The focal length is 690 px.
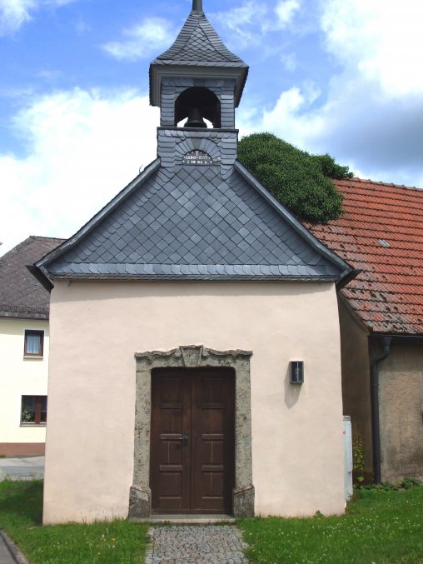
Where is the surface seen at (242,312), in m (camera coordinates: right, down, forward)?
(0.50, 0.49, 10.94)

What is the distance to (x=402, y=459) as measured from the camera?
13070 millimetres

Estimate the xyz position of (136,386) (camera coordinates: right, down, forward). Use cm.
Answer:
(-116, 161, 1056)

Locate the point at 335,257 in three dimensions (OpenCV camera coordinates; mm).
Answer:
(1977, -387, 11008)

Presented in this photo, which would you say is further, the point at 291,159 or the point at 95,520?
the point at 291,159

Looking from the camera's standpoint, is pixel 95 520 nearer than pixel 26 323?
Yes

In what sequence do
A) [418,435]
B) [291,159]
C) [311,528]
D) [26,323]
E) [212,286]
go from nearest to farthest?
[311,528]
[212,286]
[418,435]
[291,159]
[26,323]

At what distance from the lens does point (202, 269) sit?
1097 cm

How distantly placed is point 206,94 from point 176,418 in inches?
251

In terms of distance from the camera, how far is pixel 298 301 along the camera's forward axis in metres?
11.1

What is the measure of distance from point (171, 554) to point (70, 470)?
261 cm

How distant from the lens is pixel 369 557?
286 inches

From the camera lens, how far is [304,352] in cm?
1094

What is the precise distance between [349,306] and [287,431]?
3.88 m

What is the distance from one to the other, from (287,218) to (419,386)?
4.74 meters

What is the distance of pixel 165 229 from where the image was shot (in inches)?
443

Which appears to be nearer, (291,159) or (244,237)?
(244,237)

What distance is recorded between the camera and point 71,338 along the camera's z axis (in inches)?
420

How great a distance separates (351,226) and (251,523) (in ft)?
28.6

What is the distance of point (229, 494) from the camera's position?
10611mm

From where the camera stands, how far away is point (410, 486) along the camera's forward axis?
12.8 metres

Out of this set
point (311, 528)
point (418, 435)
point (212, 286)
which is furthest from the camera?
point (418, 435)

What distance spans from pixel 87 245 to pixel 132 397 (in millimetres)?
2514
